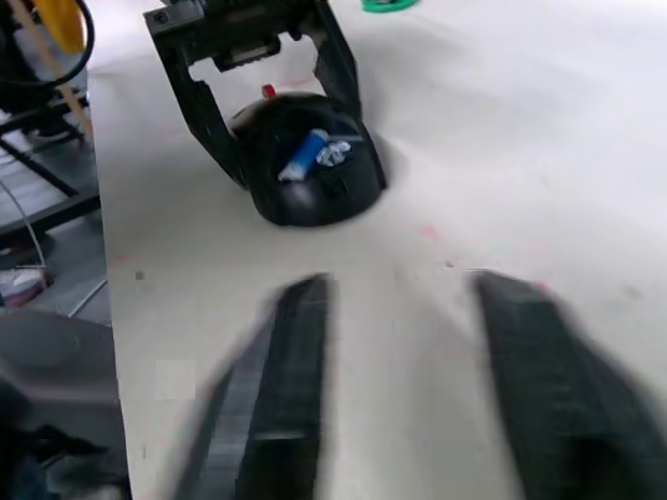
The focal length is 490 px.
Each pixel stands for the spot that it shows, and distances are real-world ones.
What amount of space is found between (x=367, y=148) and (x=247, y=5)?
0.09 m

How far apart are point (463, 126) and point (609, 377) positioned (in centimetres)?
19.8

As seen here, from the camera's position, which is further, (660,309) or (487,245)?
(487,245)

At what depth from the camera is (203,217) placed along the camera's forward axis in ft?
0.74

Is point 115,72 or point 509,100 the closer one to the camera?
point 509,100

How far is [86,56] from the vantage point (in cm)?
38.2

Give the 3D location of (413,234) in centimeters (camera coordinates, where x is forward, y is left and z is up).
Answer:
(19.2, -3.2, 0.6)

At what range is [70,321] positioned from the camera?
1.269 ft

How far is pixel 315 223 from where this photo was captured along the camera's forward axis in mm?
203

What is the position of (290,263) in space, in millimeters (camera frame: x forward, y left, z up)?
(193, 17, -5)

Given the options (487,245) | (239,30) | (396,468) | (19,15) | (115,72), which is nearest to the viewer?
(396,468)

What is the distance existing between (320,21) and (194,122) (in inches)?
3.15

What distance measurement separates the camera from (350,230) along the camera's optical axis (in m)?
0.20

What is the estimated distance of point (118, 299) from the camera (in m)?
0.20

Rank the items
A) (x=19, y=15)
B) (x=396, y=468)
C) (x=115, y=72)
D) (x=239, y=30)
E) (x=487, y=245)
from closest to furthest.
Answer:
(x=396, y=468) → (x=487, y=245) → (x=239, y=30) → (x=115, y=72) → (x=19, y=15)

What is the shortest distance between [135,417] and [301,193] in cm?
10.1

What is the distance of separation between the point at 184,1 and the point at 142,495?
0.20 meters

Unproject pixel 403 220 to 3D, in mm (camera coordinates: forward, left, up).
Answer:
(200, -29, 12)

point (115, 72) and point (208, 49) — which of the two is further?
point (115, 72)

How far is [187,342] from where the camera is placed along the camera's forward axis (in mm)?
171

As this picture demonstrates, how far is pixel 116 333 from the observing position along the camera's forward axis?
0.18 meters

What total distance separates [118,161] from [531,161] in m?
0.22

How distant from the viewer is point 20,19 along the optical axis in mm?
1055
